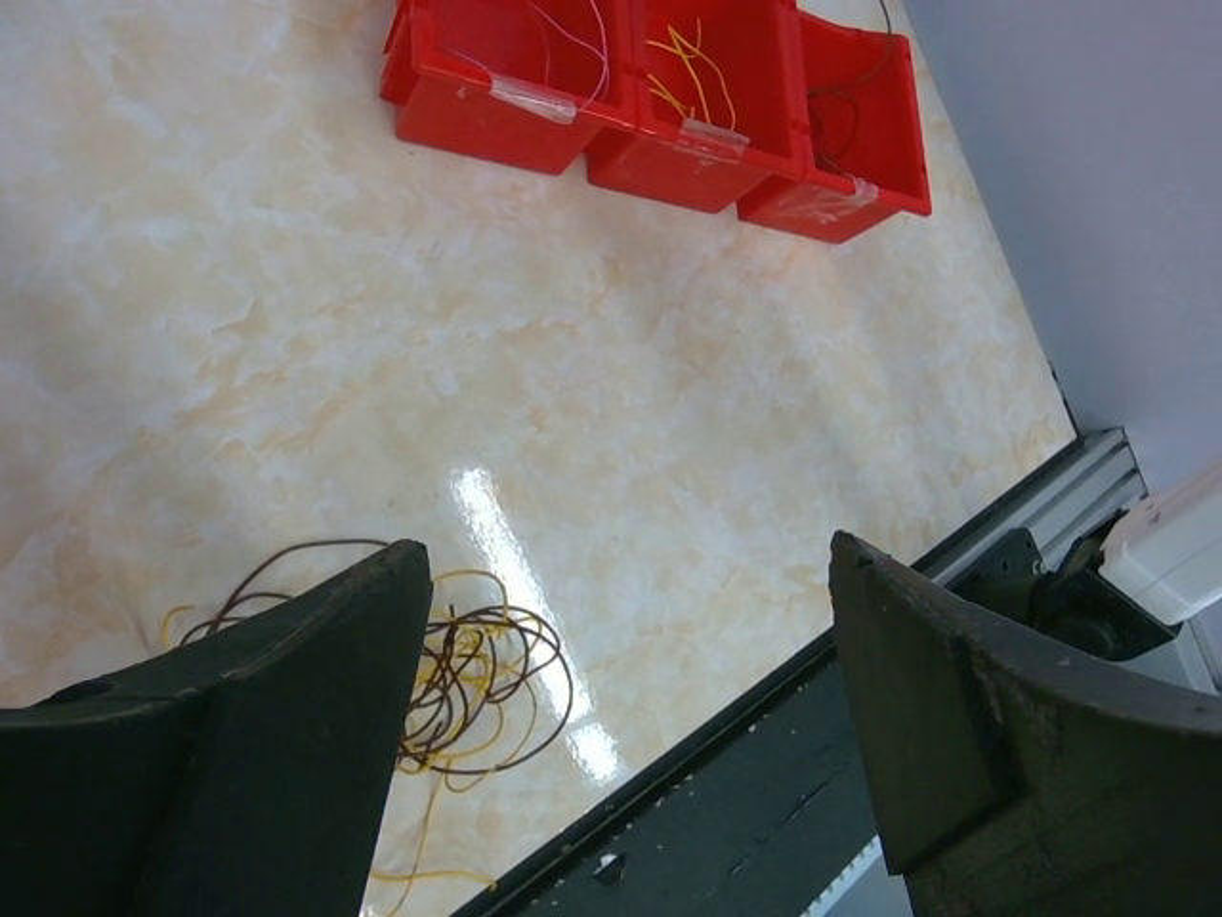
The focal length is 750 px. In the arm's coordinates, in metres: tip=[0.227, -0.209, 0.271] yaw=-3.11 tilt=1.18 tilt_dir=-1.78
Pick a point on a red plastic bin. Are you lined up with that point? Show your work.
Red plastic bin: at (485, 81)
Spot straight below the gripper: (369, 609)
Offset right in the picture ≈ 0.016 m
Offset up in the picture ≈ 0.245 m
Picture right, in the arm's axes = (cos(yaw), sin(yaw)) = (cos(-3.11), sin(-3.11)) = (-1.000, -0.032)
Picture up, in the arm's axes = (-sin(yaw), cos(yaw)) = (0.032, -1.000)
Move = offset right × picture right + offset up × picture up = 0.016 × (-1.000, -0.032) + 0.245 × (0.032, -1.000) = (-0.008, -0.246) m
New position = tip + move = (0.227, -0.209) + (-0.008, -0.246) = (0.219, -0.455) m
Distance to move = √((-0.008)² + (-0.246)²) = 0.246 m
Lined up (within 0.02 m)? 0.246 ≥ 0.02, so no
